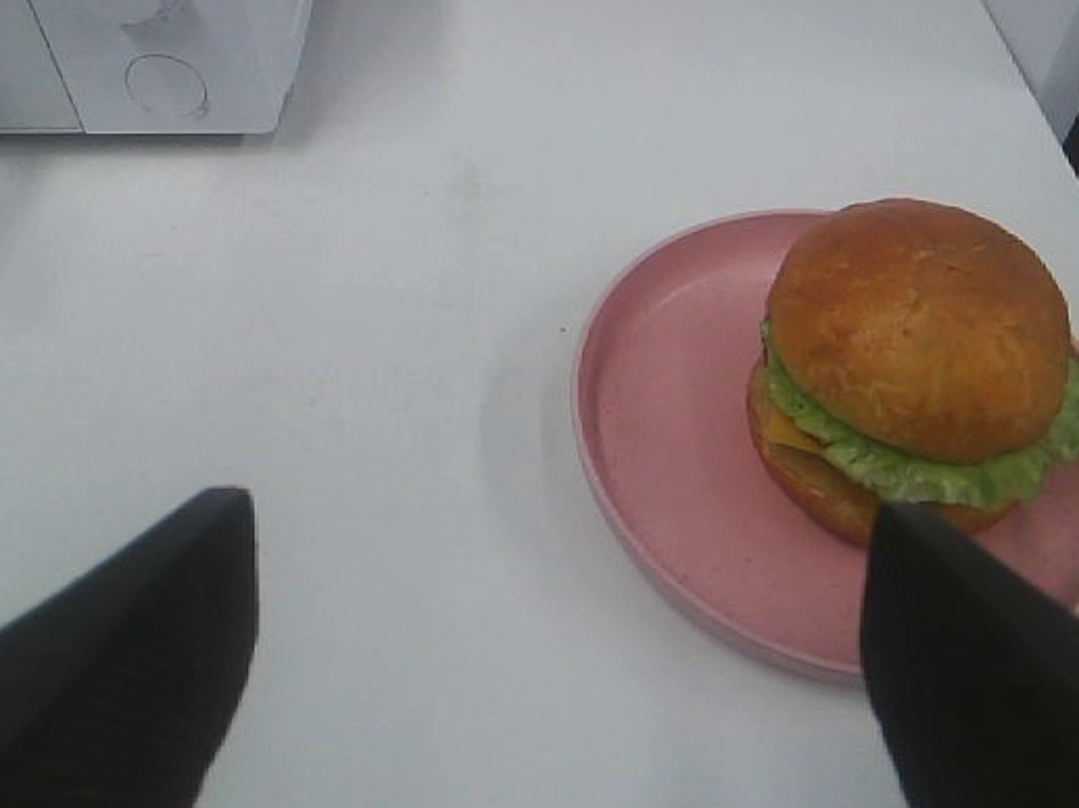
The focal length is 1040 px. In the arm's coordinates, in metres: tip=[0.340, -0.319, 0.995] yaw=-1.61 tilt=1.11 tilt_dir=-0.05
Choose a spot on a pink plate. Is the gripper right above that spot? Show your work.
Pink plate: at (679, 441)
Spot straight below the gripper: below the image
Offset right in the image ≈ 0.055 m
Offset up in the image ≈ 0.180 m
Image right, in the arm's axes = (cos(yaw), sin(yaw)) = (cos(-1.61), sin(-1.61)) = (-0.039, -0.999)
Image up, in the arm's axes = (-sin(yaw), cos(yaw)) = (0.999, -0.039)
Move = offset right × image right + offset up × image up = 0.055 × (-0.039, -0.999) + 0.180 × (0.999, -0.039) = (0.178, -0.062) m
New position = tip + move = (0.340, -0.319) + (0.178, -0.062) = (0.518, -0.381) m
Length of the move = √(0.178² + (-0.062)²) = 0.188 m
Lined up (within 0.02 m)? 0.188 ≥ 0.02, so no
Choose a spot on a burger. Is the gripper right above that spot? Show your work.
Burger: at (919, 360)
Spot straight below the gripper: below the image
Offset right in the image ≈ 0.119 m
Offset up in the image ≈ 0.153 m
Image right, in the arm's axes = (cos(yaw), sin(yaw)) = (cos(-1.61), sin(-1.61)) = (-0.039, -0.999)
Image up, in the arm's axes = (-sin(yaw), cos(yaw)) = (0.999, -0.039)
Move = offset right × image right + offset up × image up = 0.119 × (-0.039, -0.999) + 0.153 × (0.999, -0.039) = (0.148, -0.125) m
New position = tip + move = (0.340, -0.319) + (0.148, -0.125) = (0.488, -0.444) m
Length of the move = √(0.148² + (-0.125)²) = 0.194 m
Lined up (within 0.02 m)? 0.194 ≥ 0.02, so no
